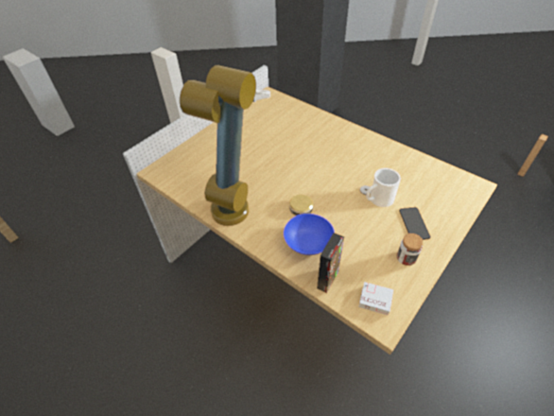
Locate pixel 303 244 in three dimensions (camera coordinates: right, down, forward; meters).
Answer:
(0.090, 0.122, 1.297)

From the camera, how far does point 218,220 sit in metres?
1.348

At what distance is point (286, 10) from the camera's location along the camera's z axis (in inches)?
92.50

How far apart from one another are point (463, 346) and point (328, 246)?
41.20 inches

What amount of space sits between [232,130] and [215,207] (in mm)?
321

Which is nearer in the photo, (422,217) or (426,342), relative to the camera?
(422,217)

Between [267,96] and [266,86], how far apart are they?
0.686m

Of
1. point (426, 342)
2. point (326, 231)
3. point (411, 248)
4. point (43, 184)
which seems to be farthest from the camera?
point (43, 184)

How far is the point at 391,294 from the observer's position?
1.139m

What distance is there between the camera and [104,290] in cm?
192.7

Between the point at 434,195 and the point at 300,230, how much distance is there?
529 mm

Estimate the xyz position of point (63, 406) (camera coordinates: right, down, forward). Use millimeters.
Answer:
(-870, 808, 1577)

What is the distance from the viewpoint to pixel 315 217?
1323 mm

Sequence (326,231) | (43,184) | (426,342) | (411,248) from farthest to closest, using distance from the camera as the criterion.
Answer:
(43,184), (426,342), (326,231), (411,248)

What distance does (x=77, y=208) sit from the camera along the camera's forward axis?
230.1 centimetres

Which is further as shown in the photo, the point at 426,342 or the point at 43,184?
the point at 43,184

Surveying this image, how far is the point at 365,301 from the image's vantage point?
1128 mm

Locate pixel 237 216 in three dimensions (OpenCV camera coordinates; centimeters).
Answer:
(-13.6, 3.1, 134.4)

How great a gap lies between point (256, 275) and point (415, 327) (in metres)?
0.785

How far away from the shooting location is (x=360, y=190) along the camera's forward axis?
144.8cm

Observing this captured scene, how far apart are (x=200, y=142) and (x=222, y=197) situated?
0.494 m

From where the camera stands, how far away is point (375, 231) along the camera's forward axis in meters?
1.331
